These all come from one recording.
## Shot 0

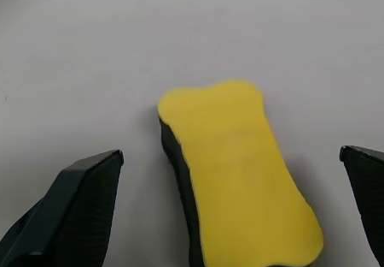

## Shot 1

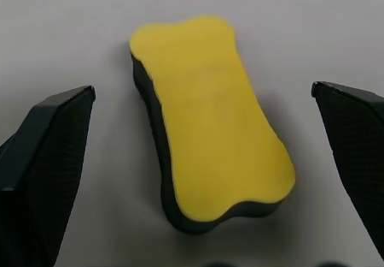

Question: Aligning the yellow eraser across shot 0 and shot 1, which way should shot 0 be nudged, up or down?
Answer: up

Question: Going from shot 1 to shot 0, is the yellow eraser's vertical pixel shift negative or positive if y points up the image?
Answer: negative

